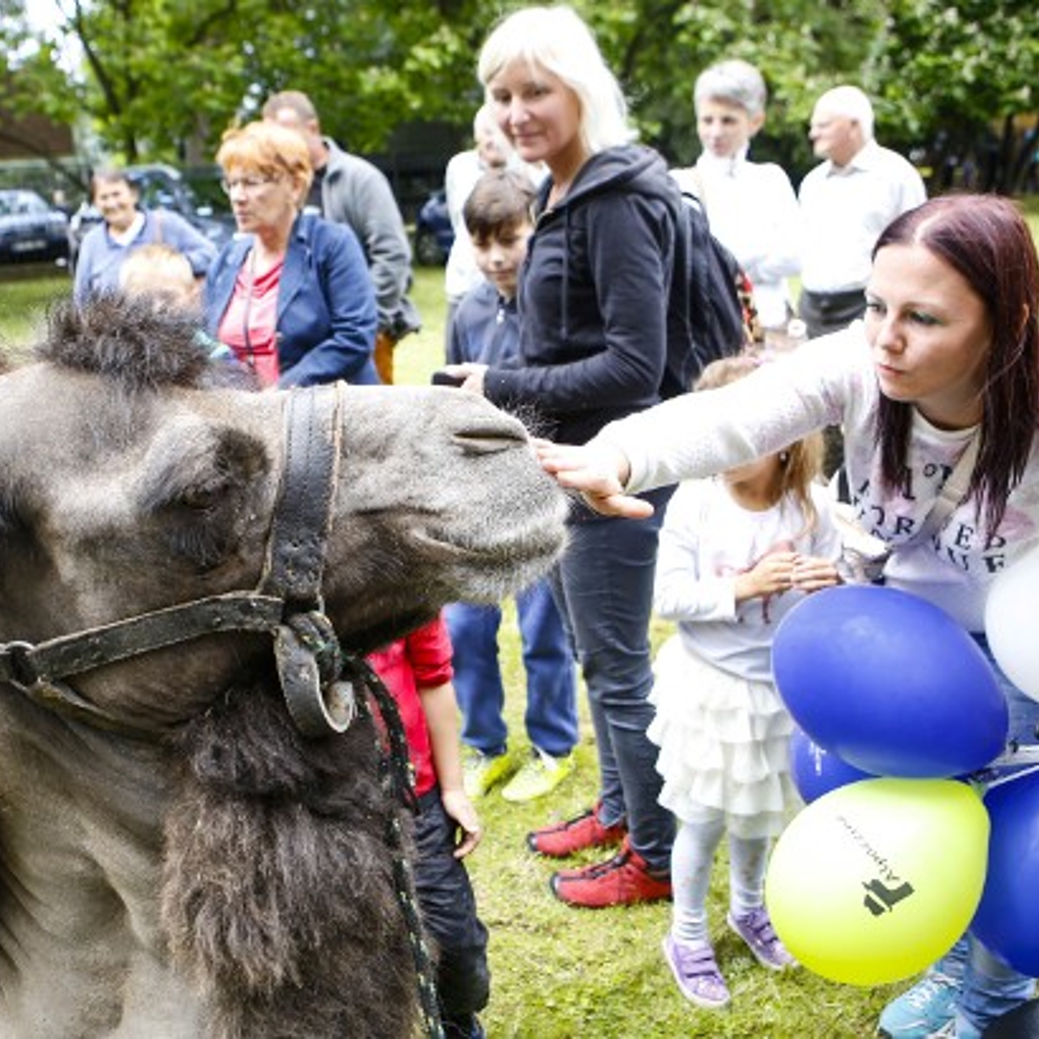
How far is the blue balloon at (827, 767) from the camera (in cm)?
291.0
